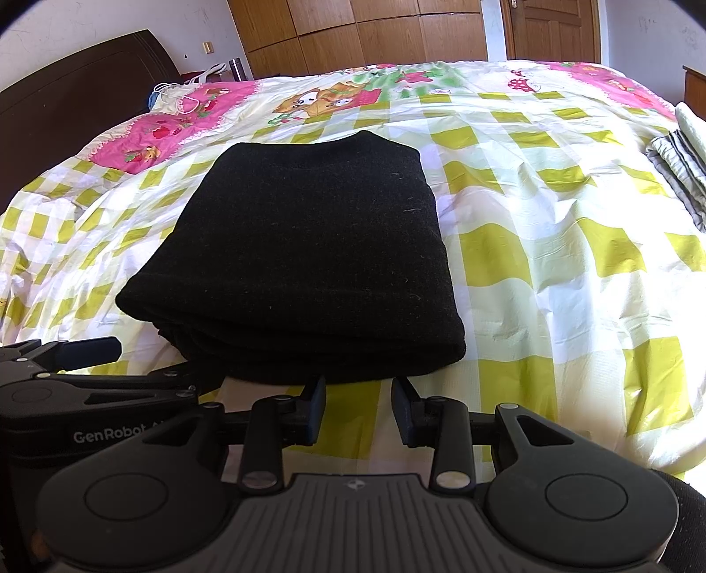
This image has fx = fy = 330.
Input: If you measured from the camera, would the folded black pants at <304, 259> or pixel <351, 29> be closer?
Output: folded black pants at <304, 259>
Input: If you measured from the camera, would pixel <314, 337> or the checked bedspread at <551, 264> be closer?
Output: pixel <314, 337>
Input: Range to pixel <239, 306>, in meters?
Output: 0.157
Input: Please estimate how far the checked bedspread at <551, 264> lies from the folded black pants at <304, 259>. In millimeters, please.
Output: 167
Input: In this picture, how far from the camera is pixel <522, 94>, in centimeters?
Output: 46.1
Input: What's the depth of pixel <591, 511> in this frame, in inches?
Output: 1.6
